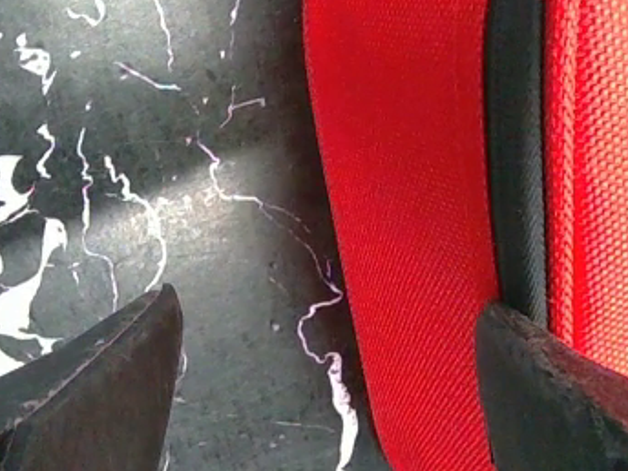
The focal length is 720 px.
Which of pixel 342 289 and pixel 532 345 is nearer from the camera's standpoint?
pixel 532 345

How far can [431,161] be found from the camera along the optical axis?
15.0cm

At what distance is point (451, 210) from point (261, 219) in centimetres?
7.4

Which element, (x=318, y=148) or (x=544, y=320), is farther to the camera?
(x=318, y=148)

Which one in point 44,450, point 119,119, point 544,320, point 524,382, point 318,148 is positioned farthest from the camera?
point 318,148

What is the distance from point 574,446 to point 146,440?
0.250ft

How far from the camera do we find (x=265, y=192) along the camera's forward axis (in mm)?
206

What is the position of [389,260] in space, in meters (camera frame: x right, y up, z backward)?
(0.019, -0.006, -0.178)

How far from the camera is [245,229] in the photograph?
208mm

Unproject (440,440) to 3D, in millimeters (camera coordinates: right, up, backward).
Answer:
(33, -53, -186)

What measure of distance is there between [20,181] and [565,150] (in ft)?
0.419

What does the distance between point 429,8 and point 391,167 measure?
3.8 cm

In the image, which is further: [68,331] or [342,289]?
[342,289]

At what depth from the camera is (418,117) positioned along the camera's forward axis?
0.149 m

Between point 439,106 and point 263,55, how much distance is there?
66 millimetres

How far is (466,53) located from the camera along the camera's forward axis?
0.436ft

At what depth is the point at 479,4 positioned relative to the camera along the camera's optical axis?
12.9 centimetres

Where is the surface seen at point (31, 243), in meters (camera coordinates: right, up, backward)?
(-0.072, -0.002, -0.184)

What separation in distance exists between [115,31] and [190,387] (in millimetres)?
106

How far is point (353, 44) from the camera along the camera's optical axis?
0.538ft

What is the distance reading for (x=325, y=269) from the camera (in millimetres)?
224

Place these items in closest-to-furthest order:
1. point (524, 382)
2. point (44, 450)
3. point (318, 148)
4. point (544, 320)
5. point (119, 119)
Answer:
point (44, 450)
point (524, 382)
point (544, 320)
point (119, 119)
point (318, 148)

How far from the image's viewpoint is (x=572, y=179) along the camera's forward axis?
0.417 ft
